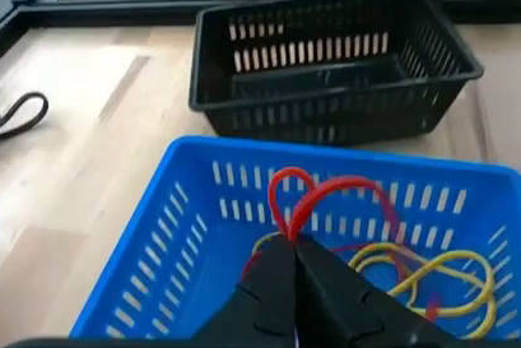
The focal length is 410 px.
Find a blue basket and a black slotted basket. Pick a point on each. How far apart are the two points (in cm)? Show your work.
Blue basket: at (199, 221), depth ≈ 21.2 cm
Black slotted basket: at (342, 68), depth ≈ 31.0 cm
Gap in the image plane ≈ 14.1 cm
Depth gap = 31.0 - 21.2 = 9.8 cm
Total distance = √(gap in the image plane² + depth gap²) = √(14.1² + 9.8²) = 17.2 cm
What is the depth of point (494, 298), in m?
0.154
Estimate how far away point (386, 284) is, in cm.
19.5
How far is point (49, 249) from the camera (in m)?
0.237
